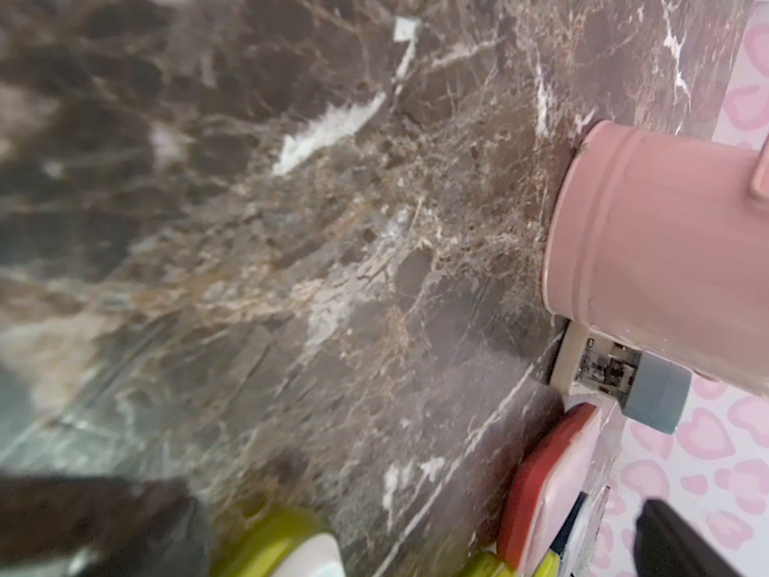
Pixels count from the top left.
| the grey-blue stapler @ <652, 392> left/right of gripper | Right |
| TCP approach offset of the grey-blue stapler @ <652, 392> | 5.6 inches |
